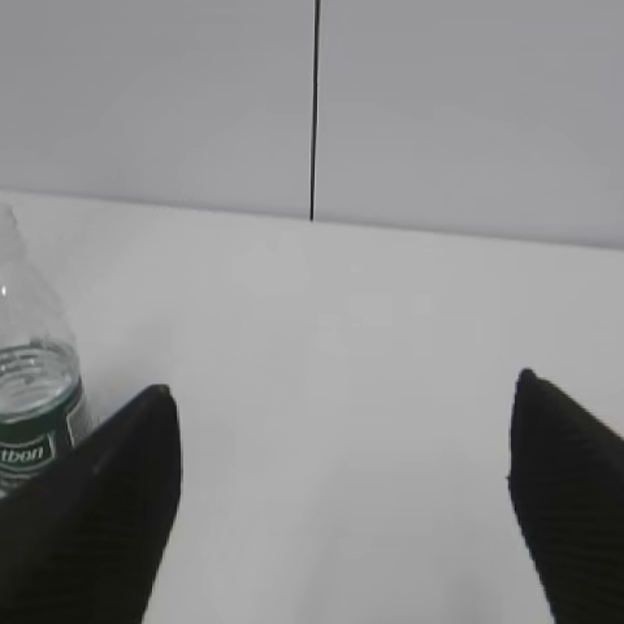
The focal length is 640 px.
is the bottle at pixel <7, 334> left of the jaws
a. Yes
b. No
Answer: a
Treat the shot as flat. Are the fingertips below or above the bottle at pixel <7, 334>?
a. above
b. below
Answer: b
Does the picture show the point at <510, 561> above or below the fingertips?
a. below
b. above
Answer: a
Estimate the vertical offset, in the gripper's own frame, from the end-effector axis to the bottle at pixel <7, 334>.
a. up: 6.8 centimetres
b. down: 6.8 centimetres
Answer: b
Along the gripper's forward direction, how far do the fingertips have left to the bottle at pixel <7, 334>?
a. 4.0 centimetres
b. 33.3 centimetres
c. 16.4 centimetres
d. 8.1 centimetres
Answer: c
